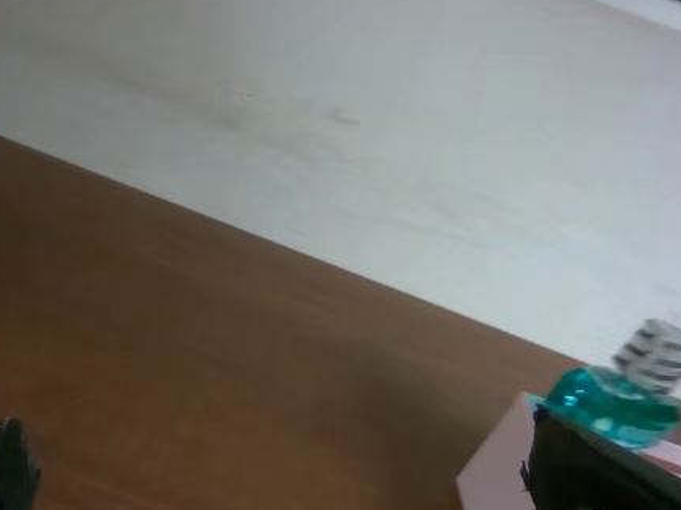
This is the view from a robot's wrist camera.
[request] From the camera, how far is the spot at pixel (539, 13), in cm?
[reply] 52.9
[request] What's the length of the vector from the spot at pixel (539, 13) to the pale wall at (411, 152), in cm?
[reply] 18.0
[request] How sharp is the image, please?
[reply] Rather soft and blurry.
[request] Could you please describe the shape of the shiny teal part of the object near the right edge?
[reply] It has a rounded, bulb-like shape.
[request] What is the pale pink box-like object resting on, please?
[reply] It is resting on the brown wooden-looking surface.
